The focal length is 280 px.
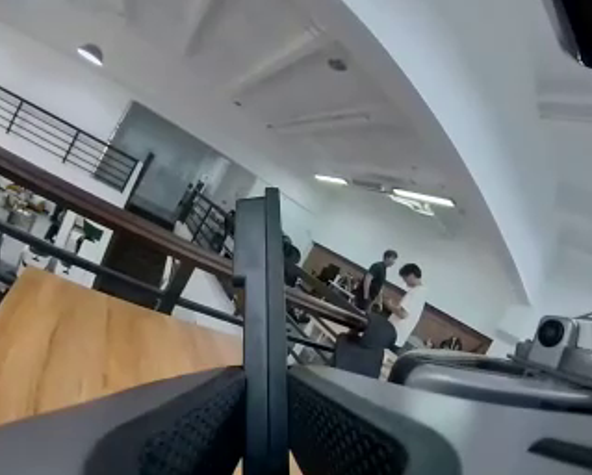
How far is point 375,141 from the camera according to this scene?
4038 millimetres

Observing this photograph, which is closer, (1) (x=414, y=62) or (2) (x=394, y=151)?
(1) (x=414, y=62)

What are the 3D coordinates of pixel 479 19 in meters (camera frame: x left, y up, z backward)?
(-1.185, 1.350, -1.342)

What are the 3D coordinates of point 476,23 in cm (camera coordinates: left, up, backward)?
(-114.0, 130.4, -133.5)

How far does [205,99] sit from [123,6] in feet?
7.379

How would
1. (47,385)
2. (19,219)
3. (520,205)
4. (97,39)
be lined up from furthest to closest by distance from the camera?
(19,219) > (97,39) > (520,205) > (47,385)

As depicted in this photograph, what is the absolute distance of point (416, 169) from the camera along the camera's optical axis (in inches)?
162.99

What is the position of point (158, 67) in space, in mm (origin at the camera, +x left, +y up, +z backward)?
(2522, 3207, -4391)

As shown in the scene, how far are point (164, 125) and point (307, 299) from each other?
210.39 inches

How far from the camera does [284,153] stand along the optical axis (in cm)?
612.0

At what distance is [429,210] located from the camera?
13.839ft

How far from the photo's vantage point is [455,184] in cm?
178.0

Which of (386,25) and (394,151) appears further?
(394,151)

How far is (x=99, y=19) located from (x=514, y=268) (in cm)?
705.5

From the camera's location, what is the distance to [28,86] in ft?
11.129

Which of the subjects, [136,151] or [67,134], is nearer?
[67,134]

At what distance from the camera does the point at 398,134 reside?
3.550m

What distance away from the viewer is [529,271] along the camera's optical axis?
2.705 m

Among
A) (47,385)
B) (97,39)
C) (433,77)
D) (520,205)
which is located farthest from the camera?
(97,39)

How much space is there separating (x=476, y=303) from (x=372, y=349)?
3.479 meters

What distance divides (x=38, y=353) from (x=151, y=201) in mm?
5614

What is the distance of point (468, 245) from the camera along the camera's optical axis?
4.224 metres

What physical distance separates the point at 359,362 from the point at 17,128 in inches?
247.50
